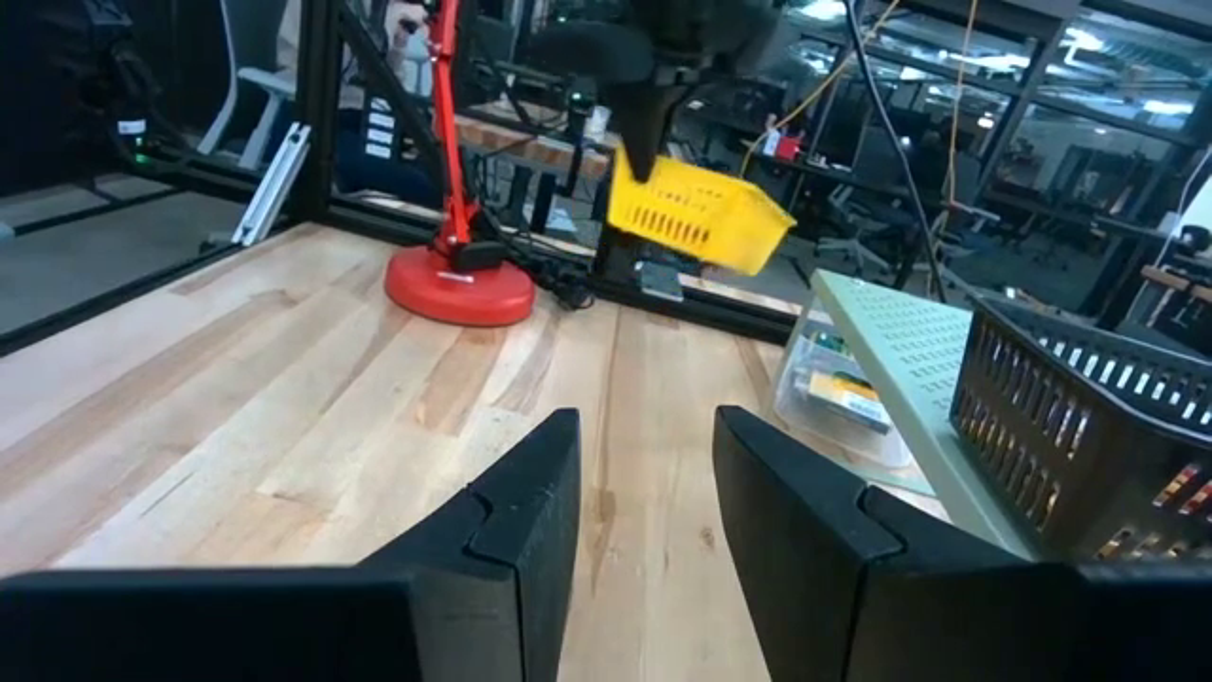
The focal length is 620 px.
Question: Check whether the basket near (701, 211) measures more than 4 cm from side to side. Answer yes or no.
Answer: yes

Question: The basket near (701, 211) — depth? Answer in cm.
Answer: 43.3 cm

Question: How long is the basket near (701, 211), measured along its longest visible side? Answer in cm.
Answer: 13.0 cm

